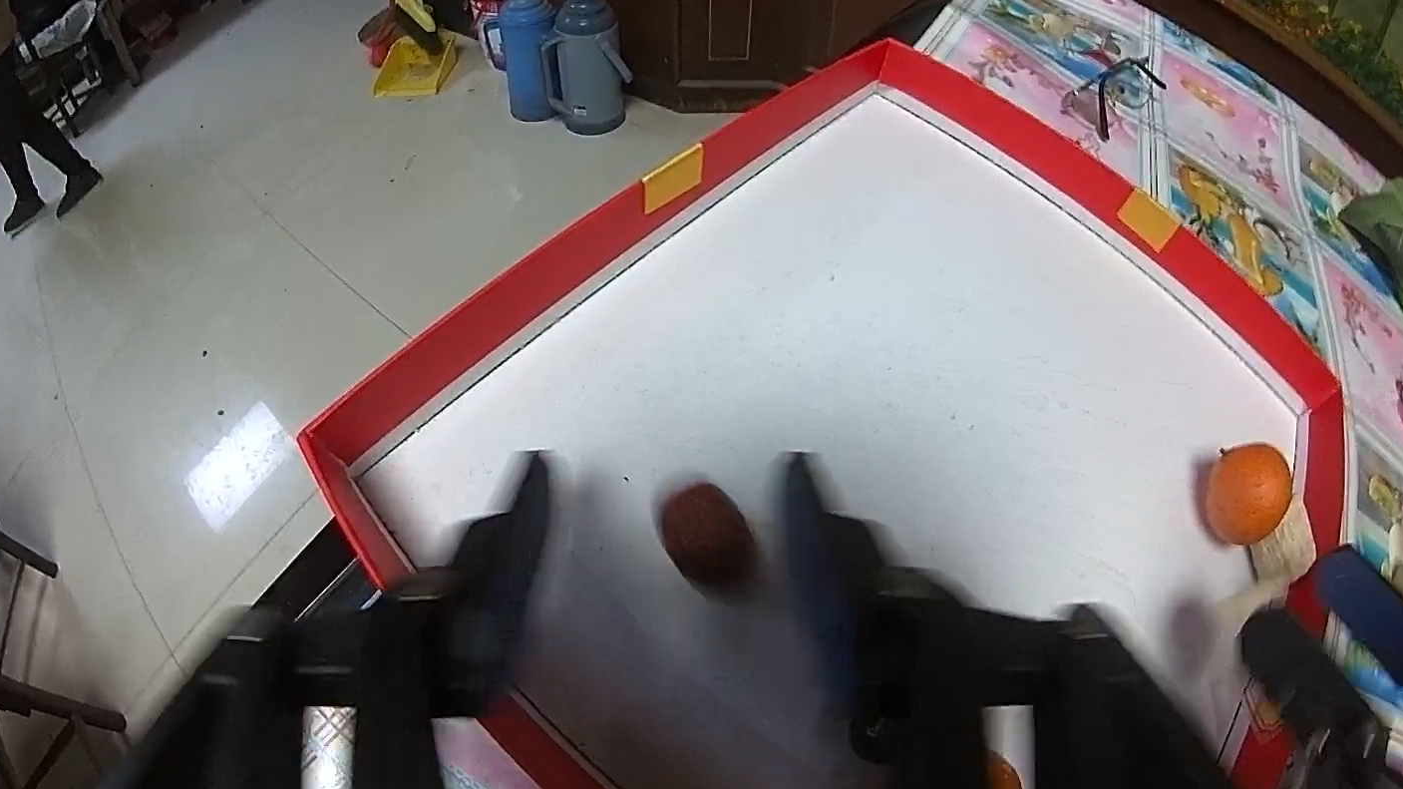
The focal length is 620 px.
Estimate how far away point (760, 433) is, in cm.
15.7
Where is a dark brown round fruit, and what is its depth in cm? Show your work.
Position in the image: (704, 531)
Endpoints: (670, 558), (745, 520)
Size in the image = sqrt((745 - 670)^2 + (558 - 520)^2) = 84 px
Physical size ≈ 1.9 cm
Distance from the camera = focal length * physical size / size in the image = 620 * 1.9 / 84 = 14.0 cm
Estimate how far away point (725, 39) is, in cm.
138.5
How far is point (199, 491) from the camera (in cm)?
91.2
